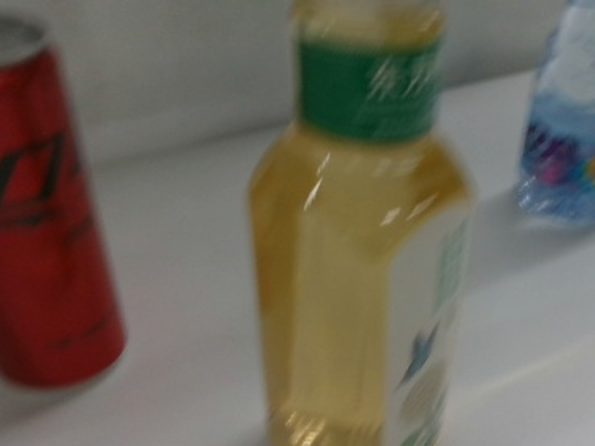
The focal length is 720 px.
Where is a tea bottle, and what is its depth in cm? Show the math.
Position in the image: (362, 272)
Edges: (253, 250), (466, 250)
Size in the image = 466 − 253 = 213 px
Actual size ≈ 6.2 cm
Distance from the camera = focal length × actual size ÷ size in the image = 720 × 6.2 ÷ 213 = 21.0 cm
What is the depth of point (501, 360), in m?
0.324
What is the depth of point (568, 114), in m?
0.377
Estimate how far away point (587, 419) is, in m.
0.301
